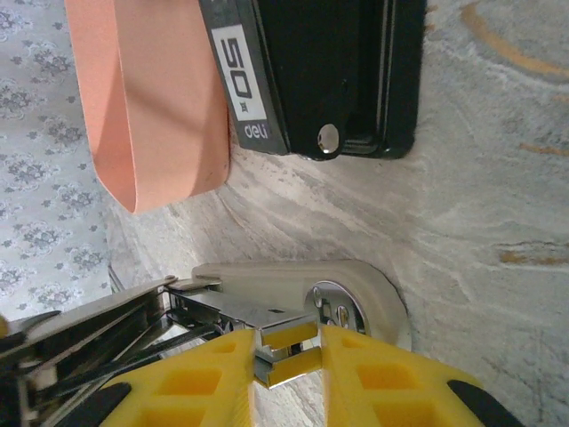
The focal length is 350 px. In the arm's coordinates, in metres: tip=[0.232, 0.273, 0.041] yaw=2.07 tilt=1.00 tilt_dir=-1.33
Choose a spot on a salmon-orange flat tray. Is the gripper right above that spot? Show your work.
Salmon-orange flat tray: at (152, 107)
Where the gripper would land: (293, 343)
Offset right in the picture: about -0.072 m
Offset up in the picture: about 0.067 m
Picture right, in the arm's axes = (cos(yaw), sin(yaw)) = (cos(2.07), sin(2.07)) = (-0.479, 0.878)
Picture up, in the arm's axes = (-sin(yaw), cos(yaw)) = (-0.878, -0.479)
Move = offset right * picture right + offset up * picture up = -0.072 * (-0.479, 0.878) + 0.067 * (-0.878, -0.479) = (-0.024, -0.095) m
Target = tip + move = (0.232, 0.273) + (-0.024, -0.095) = (0.208, 0.178) m
Length of the move = sqrt((-0.024)^2 + (-0.095)^2) = 0.098 m
Lined up (within 0.02 m)? 0.098 >= 0.02, so no
